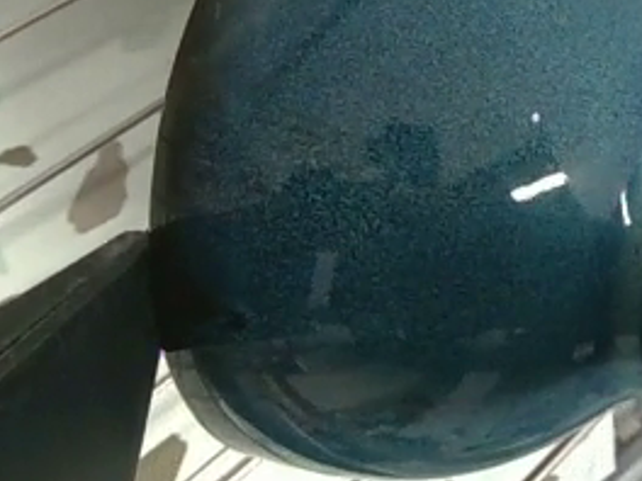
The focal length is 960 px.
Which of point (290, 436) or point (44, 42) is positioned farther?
point (44, 42)

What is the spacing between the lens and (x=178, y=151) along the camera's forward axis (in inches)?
5.24

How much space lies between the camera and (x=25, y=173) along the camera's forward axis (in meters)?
0.216

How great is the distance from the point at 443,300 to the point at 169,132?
45 mm

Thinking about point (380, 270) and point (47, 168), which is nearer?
point (380, 270)

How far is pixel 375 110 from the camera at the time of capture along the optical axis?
12.4 centimetres

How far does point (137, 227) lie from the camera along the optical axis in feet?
0.782

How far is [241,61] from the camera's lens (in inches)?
5.06

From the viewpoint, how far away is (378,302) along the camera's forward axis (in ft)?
0.411

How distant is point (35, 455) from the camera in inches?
4.14

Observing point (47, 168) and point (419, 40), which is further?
point (47, 168)

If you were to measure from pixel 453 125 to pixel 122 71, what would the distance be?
11.7 cm

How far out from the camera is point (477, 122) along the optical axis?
0.123 meters

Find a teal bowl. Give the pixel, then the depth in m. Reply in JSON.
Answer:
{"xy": [424, 127], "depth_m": 0.123}

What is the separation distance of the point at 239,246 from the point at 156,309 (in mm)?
23

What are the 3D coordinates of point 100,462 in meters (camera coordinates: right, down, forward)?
(-0.027, 0.027, 0.124)

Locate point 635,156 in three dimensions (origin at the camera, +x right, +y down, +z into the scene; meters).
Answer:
(0.043, -0.011, 0.125)

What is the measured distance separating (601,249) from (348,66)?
0.041 m
